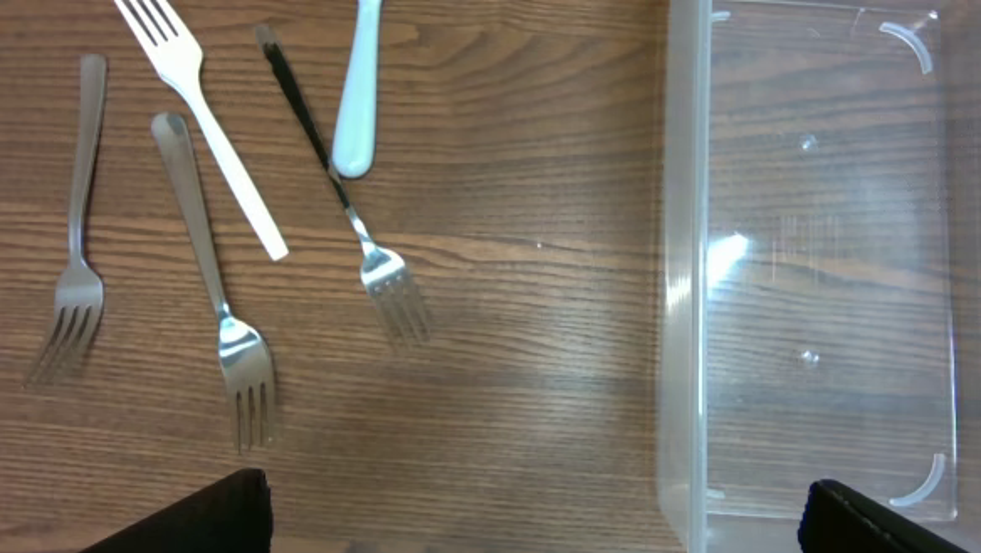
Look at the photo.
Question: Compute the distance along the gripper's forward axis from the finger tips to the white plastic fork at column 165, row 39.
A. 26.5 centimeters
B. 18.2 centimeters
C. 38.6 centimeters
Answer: A.

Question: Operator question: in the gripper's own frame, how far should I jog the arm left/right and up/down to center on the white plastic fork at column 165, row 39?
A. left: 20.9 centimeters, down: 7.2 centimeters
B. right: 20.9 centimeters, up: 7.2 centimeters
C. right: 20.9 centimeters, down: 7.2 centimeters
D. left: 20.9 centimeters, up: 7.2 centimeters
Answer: D.

